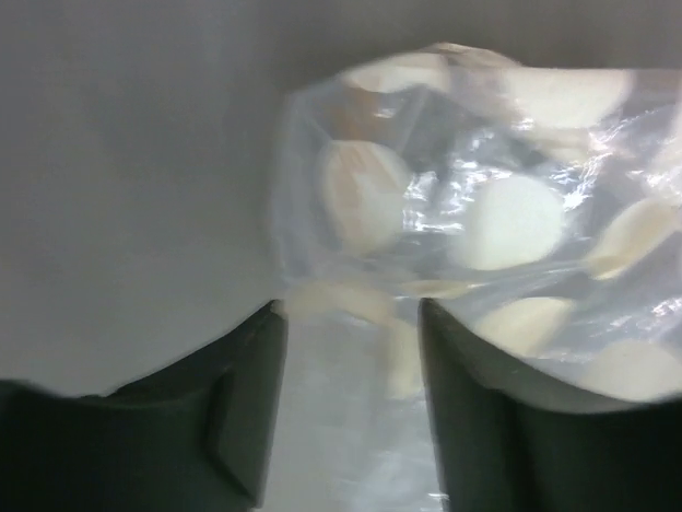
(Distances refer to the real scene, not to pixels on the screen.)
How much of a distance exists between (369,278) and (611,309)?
0.404 feet

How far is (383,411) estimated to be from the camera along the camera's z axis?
219 mm

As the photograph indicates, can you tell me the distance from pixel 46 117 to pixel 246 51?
71mm

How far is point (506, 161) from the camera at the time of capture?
17.7cm

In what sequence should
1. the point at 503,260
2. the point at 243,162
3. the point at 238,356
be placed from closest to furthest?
the point at 238,356 → the point at 243,162 → the point at 503,260

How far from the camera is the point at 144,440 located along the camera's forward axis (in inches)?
2.16

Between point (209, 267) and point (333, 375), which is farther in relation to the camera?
point (333, 375)

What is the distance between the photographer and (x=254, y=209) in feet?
0.556

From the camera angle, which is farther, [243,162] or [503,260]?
[503,260]

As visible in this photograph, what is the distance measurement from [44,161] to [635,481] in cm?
18.0

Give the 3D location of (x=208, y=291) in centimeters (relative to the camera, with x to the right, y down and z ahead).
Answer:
(-5.6, 1.5, 18.0)

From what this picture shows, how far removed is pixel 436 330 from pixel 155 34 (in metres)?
0.131

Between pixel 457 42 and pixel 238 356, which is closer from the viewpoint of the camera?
pixel 238 356

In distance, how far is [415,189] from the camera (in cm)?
17.6

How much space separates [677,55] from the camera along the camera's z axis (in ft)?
0.573

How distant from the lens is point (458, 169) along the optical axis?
17.5 cm

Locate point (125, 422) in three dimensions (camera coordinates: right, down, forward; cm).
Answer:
(-2.5, 1.9, 5.0)

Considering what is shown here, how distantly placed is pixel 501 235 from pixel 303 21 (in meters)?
0.118

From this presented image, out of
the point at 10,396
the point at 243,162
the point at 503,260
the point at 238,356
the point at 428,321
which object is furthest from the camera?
the point at 503,260

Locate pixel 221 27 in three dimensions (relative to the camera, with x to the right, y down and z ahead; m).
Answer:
(-0.040, -0.077, 0.143)

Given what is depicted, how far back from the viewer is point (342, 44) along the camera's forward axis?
152 millimetres

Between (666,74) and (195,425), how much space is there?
21.6cm

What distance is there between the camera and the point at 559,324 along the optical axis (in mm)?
206
